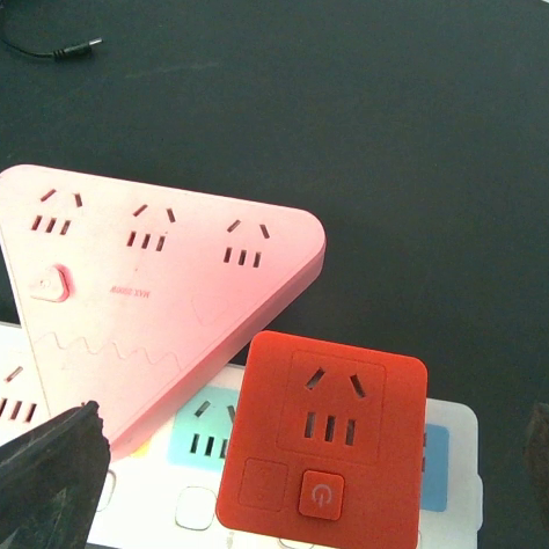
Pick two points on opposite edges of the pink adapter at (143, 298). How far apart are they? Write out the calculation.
Physical size: about 11.1 cm
Opposite edges: (117, 458), (162, 186)
Size in pixels = sqrt((162 - 117)^2 + (458 - 186)^2) = 276 px
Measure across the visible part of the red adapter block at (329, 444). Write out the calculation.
Physical size: about 5.6 cm
Opposite edges: (234, 427), (421, 461)
Size in pixels = sqrt((421 - 234)^2 + (461 - 427)^2) = 190 px
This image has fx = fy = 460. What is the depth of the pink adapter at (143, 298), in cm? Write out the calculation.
Distance from the camera = focal length * physical size / size in pixels = 460 * 11.1 / 276 = 18.5 cm
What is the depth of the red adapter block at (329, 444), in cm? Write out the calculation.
Distance from the camera = focal length * physical size / size in pixels = 460 * 5.6 / 190 = 13.6 cm
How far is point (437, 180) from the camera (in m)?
0.284
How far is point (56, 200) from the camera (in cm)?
19.2
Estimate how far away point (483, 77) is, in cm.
32.5
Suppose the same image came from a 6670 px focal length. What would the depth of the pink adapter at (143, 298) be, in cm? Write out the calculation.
Distance from the camera = focal length * physical size / size in pixels = 6670 * 11.1 / 276 = 268.2 cm
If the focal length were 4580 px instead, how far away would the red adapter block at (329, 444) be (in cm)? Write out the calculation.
Distance from the camera = focal length * physical size / size in pixels = 4580 * 5.6 / 190 = 135.0 cm
